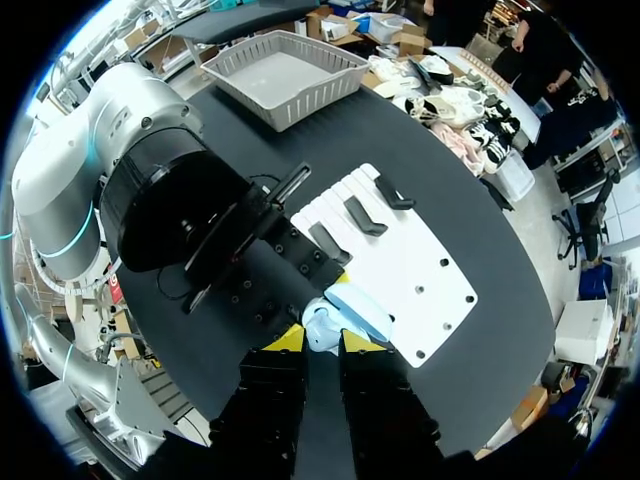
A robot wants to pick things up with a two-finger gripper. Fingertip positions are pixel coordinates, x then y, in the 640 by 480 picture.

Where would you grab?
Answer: [[350, 230], [371, 212]]

